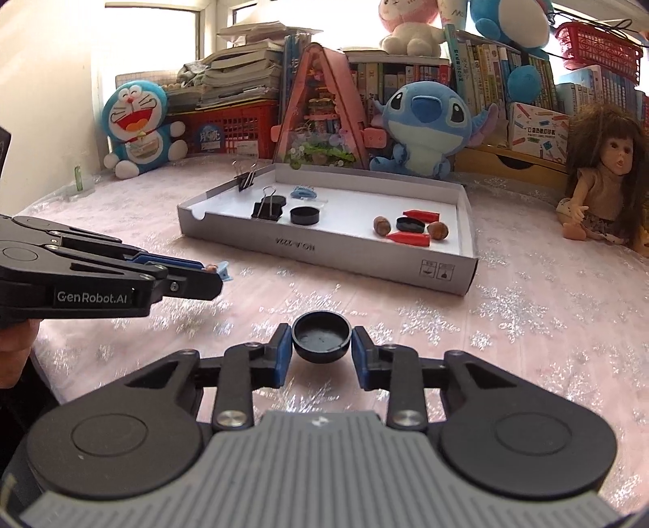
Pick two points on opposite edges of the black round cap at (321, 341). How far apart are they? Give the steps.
True span ≈ 2.8 cm
Opposite edges: (321, 310), (321, 363)
Span in the image = 363 − 310 = 53 px
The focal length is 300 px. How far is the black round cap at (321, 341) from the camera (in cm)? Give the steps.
Depth = focal length × true span / span in the image = 300 × 2.8 / 53 = 15.8 cm
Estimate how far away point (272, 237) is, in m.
0.265
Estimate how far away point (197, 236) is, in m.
0.304
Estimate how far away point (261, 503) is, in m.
0.035
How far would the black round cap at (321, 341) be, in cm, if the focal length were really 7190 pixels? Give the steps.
Depth = focal length × true span / span in the image = 7190 × 2.8 / 53 = 379.8 cm
